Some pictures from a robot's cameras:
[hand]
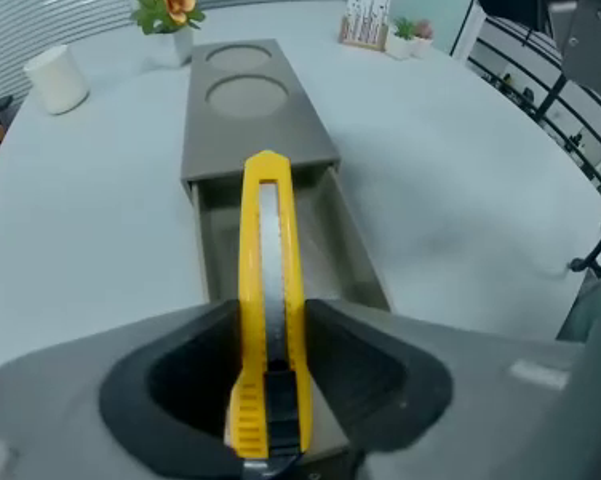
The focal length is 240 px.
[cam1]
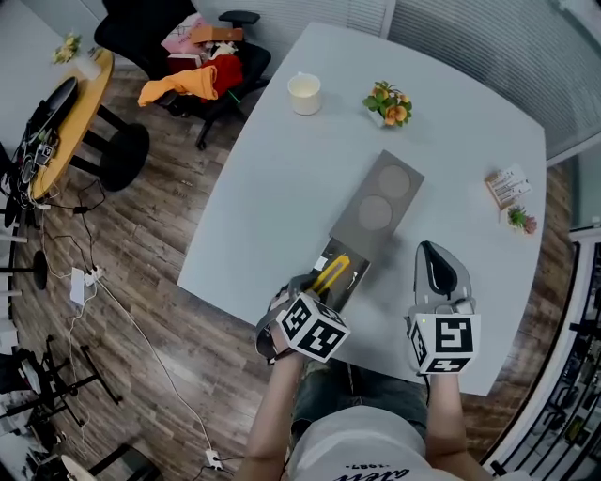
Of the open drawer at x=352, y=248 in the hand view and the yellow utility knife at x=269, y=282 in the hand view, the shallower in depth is the yellow utility knife.
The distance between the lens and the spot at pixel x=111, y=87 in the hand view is 28.0 cm.
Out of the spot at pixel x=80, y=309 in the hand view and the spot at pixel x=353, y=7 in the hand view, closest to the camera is the spot at pixel x=80, y=309 in the hand view.
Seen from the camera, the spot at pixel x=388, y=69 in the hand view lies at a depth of 37.0 cm.
